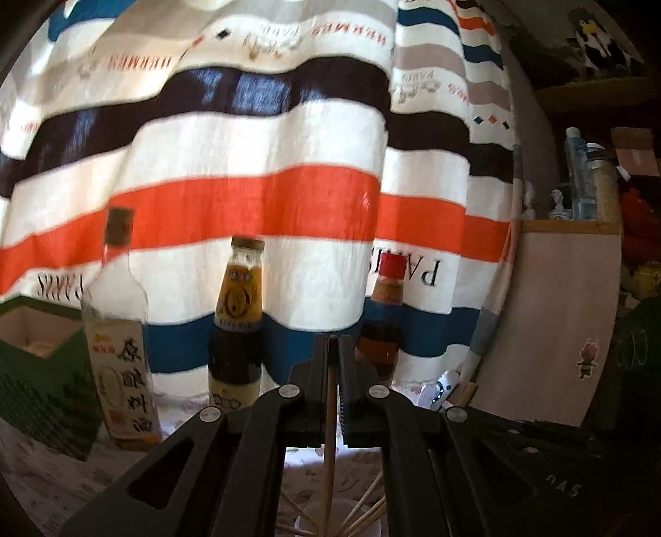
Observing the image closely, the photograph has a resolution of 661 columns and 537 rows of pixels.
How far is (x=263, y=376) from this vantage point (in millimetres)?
250

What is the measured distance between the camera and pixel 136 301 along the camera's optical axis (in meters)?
0.18

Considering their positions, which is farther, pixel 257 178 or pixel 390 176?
pixel 390 176

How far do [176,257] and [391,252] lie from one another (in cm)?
26.1

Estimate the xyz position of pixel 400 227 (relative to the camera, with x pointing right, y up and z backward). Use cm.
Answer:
(9.5, 6.5, -32.6)

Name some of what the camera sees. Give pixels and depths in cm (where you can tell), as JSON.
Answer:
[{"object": "wooden chopstick", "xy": [328, 454]}, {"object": "green box", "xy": [37, 371]}, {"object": "white cup", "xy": [305, 522]}, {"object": "striped curtain", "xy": [269, 206], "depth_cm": 23.5}]

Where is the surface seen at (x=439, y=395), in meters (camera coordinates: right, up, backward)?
(0.181, -0.195, -0.354)

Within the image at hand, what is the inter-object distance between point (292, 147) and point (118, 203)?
18.2 centimetres

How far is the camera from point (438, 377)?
341 mm

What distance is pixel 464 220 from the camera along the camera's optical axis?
0.30 metres

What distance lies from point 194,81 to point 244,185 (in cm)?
13.4

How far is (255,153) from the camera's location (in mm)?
228

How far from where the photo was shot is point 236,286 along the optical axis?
0.23 meters

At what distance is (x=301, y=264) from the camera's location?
21.2 cm

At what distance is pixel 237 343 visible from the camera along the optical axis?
0.752 ft

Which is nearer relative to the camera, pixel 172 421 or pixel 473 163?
pixel 172 421

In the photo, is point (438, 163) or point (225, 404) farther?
point (438, 163)

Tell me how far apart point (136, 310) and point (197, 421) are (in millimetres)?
171
